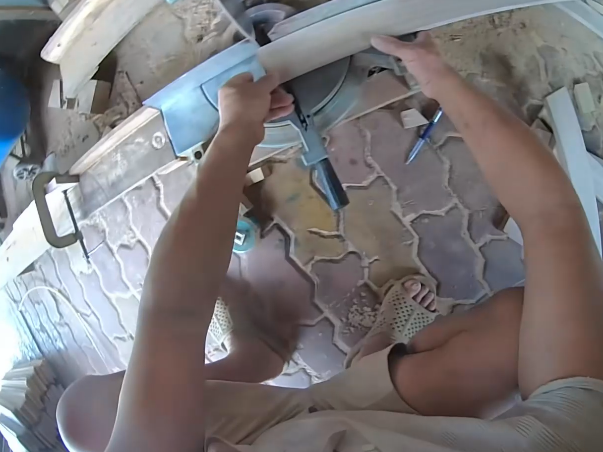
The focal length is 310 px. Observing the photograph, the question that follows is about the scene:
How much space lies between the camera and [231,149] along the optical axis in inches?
13.97

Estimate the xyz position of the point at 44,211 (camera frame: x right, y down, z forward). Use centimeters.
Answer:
(-55.8, -1.6, 48.8)

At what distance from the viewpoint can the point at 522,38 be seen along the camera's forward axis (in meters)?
0.43

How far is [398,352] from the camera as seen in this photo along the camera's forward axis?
385 millimetres

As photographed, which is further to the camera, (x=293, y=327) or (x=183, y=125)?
(x=293, y=327)

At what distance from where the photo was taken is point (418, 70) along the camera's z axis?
366 mm

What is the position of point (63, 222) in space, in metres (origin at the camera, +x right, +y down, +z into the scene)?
(-0.560, 0.006, 0.560)

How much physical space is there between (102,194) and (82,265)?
349 millimetres

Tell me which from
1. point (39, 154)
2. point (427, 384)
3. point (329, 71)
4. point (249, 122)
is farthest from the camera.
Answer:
point (39, 154)

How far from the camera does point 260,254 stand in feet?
2.06

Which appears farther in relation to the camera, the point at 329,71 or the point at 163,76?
the point at 163,76

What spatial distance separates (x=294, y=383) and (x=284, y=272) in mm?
300

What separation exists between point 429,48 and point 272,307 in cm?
57.5

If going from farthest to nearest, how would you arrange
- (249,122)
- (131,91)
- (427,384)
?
(131,91) > (249,122) > (427,384)

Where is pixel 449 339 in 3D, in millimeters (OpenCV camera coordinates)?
(161, 129, 295)

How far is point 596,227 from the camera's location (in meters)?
0.45

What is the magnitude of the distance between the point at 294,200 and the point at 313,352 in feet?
1.15

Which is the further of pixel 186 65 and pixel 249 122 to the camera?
pixel 186 65

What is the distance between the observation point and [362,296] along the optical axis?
61.7 cm

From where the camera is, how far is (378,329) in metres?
0.58

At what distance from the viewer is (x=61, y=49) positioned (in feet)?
1.61

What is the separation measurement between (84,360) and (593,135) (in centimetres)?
172.9

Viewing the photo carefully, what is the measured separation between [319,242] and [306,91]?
29.1 centimetres
